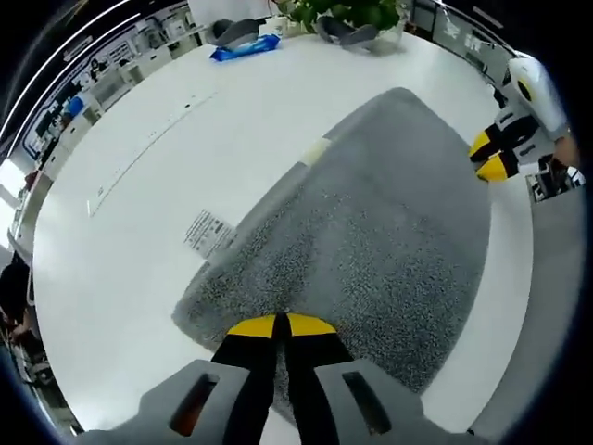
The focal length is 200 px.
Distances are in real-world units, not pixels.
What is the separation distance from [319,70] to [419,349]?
0.396 metres

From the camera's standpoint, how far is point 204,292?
0.384 feet

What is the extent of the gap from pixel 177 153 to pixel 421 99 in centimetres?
37.7

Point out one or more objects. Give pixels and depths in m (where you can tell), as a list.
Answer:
- white round table (139, 232): 0.164 m
- grey towel (371, 232): 0.130 m
- blue packet (246, 49)
- white label (208, 232): 0.156 m

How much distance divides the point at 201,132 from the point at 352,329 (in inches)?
10.32

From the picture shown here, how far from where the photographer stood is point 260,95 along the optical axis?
0.773 feet

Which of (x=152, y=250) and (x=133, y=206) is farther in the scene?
(x=133, y=206)

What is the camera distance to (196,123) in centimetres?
22.4

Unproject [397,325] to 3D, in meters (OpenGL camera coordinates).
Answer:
(0.071, -0.066, -0.103)

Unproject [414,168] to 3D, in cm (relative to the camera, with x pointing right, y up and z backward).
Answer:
(11.6, 5.3, -15.0)

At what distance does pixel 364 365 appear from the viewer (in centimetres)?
5.5

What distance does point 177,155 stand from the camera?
0.661ft

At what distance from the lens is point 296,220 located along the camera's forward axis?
0.137 meters

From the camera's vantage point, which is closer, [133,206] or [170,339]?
[170,339]

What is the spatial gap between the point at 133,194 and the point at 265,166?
0.569ft

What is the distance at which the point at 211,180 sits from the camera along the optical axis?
178mm

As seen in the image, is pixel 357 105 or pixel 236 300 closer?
pixel 236 300

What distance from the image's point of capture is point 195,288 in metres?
0.119
